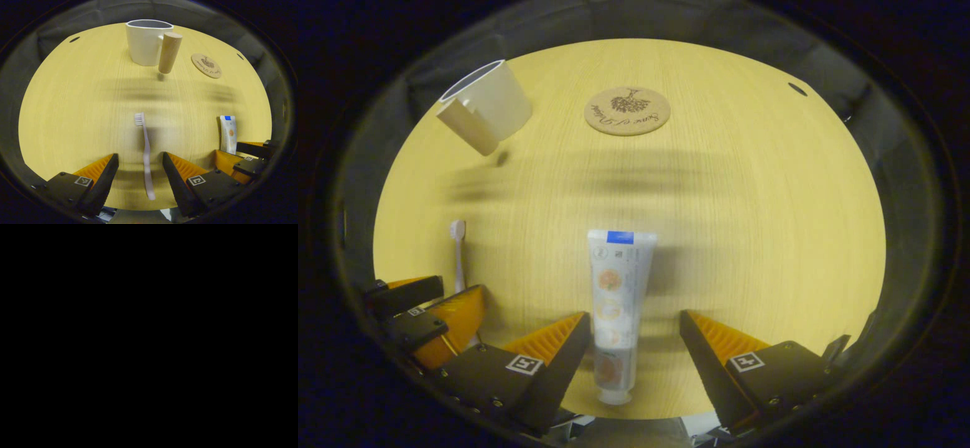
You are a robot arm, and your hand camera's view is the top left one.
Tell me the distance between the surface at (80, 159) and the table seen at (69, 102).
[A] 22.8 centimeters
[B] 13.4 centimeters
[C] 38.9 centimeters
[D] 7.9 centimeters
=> B
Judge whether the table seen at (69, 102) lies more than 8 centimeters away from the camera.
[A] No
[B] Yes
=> B
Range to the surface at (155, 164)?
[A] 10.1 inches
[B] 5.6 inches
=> B
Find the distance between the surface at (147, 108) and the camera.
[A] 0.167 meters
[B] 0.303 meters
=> A
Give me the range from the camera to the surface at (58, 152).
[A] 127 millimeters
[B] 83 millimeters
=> A
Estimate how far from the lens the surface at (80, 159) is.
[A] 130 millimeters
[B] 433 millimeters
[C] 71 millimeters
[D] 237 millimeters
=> A
